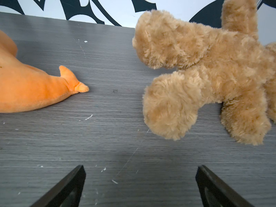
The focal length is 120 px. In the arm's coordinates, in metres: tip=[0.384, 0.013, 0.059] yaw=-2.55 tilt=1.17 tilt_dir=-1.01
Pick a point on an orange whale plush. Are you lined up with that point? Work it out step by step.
Orange whale plush: pixel (19, 86)
Where the gripper would land if it went straight down: (140, 181)
Offset right in the picture ≈ -0.146 m
Offset up in the picture ≈ 0.077 m
Picture right, in the arm's axes = (cos(yaw), sin(yaw)) = (cos(-2.55), sin(-2.55)) = (-0.830, -0.558)
Picture up, in the arm's axes = (-sin(yaw), cos(yaw)) = (0.558, -0.830)
Move = offset right × picture right + offset up × picture up = -0.146 × (-0.830, -0.558) + 0.077 × (0.558, -0.830) = (0.164, 0.018) m
Target = tip + move = (0.384, 0.013) + (0.164, 0.018) = (0.548, 0.031) m
Distance to move = √(0.164² + 0.018²) = 0.165 m
Lined up (within 0.02 m)? 0.165 ≥ 0.02, so no
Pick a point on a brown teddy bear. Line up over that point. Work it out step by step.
Brown teddy bear: pixel (216, 75)
Where the gripper would land if it went straight down: (140, 181)
Offset right in the picture ≈ 0.094 m
Offset up in the picture ≈ 0.103 m
Picture right, in the arm's axes = (cos(yaw), sin(yaw)) = (cos(-2.55), sin(-2.55)) = (-0.830, -0.558)
Picture up, in the arm's axes = (-sin(yaw), cos(yaw)) = (0.558, -0.830)
Move = offset right × picture right + offset up × picture up = 0.094 × (-0.830, -0.558) + 0.103 × (0.558, -0.830) = (-0.021, -0.138) m
Target = tip + move = (0.384, 0.013) + (-0.021, -0.138) = (0.363, -0.125) m
Distance to move = √((-0.021)² + (-0.138)²) = 0.140 m
Lined up already (within 0.02 m)? 0.140 ≥ 0.02, so no
